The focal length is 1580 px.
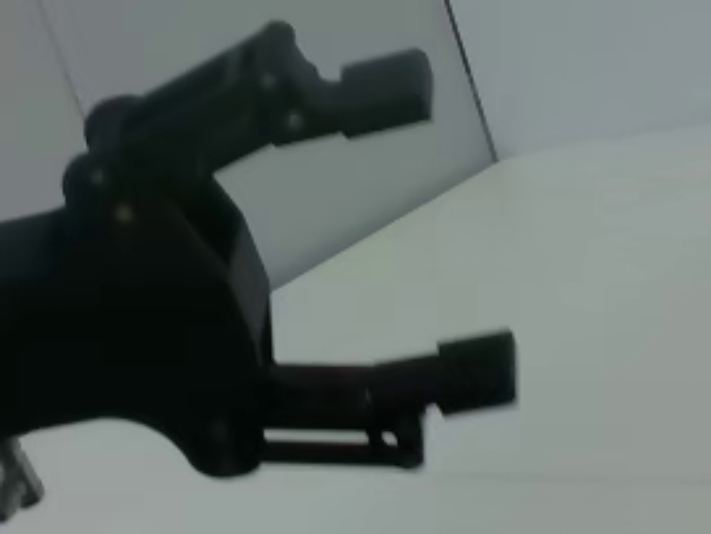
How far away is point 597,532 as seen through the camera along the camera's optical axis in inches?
24.49

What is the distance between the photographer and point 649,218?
1.057 meters

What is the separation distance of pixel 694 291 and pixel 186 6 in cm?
48.5

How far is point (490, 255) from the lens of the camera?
1104 millimetres

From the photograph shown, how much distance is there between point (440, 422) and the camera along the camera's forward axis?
805mm

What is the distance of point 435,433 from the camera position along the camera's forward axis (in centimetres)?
79.2

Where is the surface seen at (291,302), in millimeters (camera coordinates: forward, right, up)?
(1168, -47, -26)

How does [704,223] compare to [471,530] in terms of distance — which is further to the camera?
[704,223]

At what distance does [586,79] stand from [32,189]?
0.484 meters

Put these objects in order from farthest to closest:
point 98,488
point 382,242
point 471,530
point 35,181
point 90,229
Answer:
point 382,242 → point 35,181 → point 98,488 → point 471,530 → point 90,229

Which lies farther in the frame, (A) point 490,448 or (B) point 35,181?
(B) point 35,181

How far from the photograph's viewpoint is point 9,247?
412mm

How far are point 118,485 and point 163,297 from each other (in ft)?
1.644

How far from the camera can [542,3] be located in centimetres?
131.0

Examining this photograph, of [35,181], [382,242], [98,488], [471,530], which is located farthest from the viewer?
[382,242]

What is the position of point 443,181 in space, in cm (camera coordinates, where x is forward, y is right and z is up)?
(136.8, 7.5, 7.3)

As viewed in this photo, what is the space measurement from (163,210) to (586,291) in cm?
58.2

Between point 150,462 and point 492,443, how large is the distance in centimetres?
23.8

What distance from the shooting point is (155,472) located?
2.892ft

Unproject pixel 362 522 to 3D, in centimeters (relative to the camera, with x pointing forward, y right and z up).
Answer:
(71.2, 0.3, -11.4)

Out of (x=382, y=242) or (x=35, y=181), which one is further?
(x=382, y=242)

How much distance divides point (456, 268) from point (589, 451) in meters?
0.409

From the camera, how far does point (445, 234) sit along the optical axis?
3.984ft
